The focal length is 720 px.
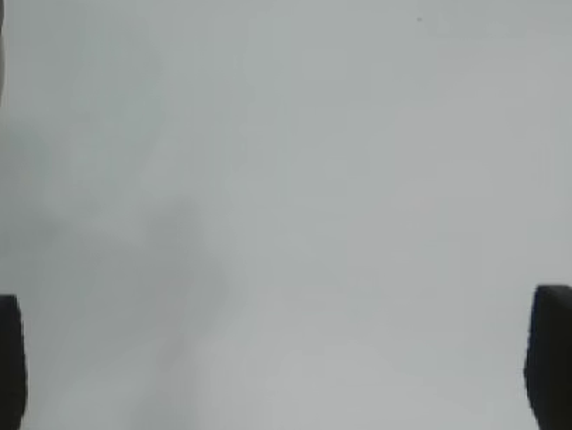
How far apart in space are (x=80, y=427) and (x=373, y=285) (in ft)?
0.518

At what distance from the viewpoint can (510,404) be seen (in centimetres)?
34.9

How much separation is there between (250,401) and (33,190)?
176 millimetres

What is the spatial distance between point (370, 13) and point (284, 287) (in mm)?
240

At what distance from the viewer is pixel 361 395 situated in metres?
0.347

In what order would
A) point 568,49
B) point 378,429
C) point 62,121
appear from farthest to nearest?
point 568,49
point 62,121
point 378,429

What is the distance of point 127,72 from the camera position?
47.1 cm

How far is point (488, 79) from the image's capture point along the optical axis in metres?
0.482

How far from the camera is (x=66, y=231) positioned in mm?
394

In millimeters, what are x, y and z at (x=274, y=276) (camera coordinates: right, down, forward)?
(-6, 32, 383)

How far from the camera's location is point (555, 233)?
0.408m

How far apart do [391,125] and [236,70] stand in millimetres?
110

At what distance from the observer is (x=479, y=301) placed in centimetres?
38.0

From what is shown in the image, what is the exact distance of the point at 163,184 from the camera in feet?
1.365

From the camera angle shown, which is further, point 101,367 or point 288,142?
point 288,142

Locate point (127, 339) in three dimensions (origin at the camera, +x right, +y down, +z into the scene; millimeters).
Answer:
(-78, 61, 358)

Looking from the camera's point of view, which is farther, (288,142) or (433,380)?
(288,142)

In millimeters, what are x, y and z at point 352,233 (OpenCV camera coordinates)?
(36, 10, 401)

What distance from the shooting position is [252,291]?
377mm

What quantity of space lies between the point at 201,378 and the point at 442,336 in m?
0.120

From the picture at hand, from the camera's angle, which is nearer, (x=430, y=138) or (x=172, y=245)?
(x=172, y=245)

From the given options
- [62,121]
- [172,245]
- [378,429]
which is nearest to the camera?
[378,429]

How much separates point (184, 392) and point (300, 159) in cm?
15.6
